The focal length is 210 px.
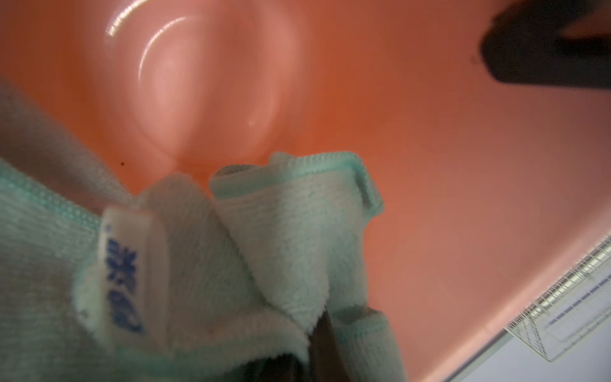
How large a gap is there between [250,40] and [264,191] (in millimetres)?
146

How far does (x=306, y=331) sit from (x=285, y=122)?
0.480ft

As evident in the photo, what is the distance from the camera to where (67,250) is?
0.217 ft

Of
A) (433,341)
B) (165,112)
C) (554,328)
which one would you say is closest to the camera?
(433,341)

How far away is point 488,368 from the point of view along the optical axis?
0.479 m

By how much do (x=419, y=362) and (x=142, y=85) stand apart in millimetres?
226

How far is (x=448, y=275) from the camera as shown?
0.094 m

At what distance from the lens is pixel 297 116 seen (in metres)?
0.174

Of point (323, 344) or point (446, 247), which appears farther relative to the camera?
point (446, 247)

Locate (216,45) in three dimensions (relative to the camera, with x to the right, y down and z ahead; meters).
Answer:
(-0.066, -0.101, 0.165)

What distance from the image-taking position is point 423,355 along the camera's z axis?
90mm

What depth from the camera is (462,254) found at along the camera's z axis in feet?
0.305

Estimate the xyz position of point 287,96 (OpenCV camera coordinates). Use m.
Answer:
(-0.012, -0.069, 0.176)

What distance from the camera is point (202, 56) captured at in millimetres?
164

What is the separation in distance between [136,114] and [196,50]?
0.063 meters

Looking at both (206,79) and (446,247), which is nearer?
(446,247)

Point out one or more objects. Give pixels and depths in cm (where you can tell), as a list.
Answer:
- bucket floor (205, 92): 17.1 cm
- cloth (291, 238)
- white tag (128, 271)

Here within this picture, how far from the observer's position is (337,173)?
8.3 cm
